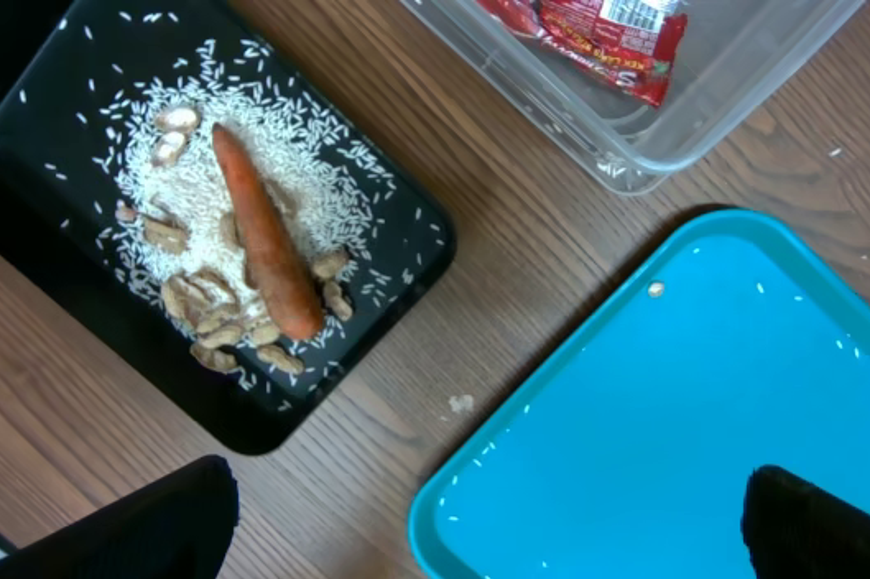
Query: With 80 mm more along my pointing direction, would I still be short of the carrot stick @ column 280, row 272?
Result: Yes.
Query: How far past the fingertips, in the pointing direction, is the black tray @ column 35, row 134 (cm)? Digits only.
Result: 25.5
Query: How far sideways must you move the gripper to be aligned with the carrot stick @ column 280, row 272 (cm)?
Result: left: 11.9
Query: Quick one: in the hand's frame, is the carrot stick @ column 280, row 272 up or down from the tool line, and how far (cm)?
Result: down: 4.7
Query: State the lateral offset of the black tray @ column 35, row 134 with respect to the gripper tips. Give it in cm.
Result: left: 27.3
